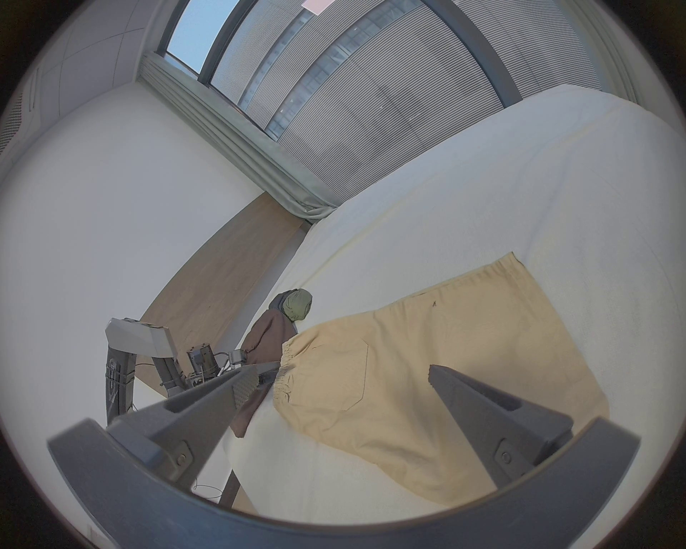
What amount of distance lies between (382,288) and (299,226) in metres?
1.16

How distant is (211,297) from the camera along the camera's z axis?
86.8cm

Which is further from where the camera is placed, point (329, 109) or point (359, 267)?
point (329, 109)

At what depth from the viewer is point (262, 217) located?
120.9 centimetres

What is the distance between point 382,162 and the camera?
111.4 cm

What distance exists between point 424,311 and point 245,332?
37.70 inches

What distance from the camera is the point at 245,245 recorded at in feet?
3.54

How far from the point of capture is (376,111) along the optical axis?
0.89 m

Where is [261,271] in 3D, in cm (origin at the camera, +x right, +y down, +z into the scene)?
(-50.0, -2.5, 109.6)

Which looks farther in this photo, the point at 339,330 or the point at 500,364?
the point at 339,330

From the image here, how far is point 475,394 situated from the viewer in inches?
2.09

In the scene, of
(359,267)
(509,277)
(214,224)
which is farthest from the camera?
(214,224)

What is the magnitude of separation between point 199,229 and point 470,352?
132.5cm

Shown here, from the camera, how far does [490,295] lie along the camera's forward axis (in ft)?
0.67

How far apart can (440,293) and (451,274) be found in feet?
0.14

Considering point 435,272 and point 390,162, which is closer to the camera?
point 435,272

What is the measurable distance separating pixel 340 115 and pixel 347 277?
1.11 meters

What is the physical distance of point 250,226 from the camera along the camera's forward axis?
113.3cm

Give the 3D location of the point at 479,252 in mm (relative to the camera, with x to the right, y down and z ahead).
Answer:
(223, -36, 257)

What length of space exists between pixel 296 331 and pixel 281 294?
205 millimetres

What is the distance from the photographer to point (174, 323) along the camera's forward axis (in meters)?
0.71

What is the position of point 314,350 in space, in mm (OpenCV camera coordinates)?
(-56, 152, 359)

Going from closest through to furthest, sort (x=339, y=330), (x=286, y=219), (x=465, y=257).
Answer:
(x=465, y=257) < (x=339, y=330) < (x=286, y=219)
